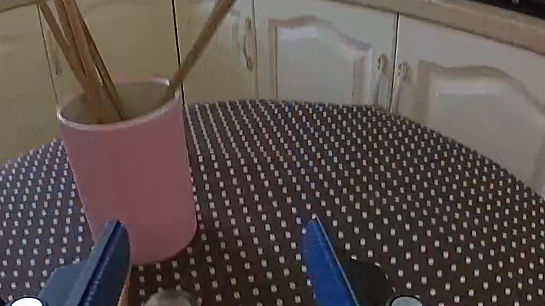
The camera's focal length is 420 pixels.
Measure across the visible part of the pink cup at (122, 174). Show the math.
Real size ≈ 7.3 cm
Edges: (77, 183), (189, 163)
Size in pixels = √((189 − 77)² + (183 − 163)²) = 114 px
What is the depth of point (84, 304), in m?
0.081
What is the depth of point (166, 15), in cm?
130.7
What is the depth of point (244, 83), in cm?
113.9
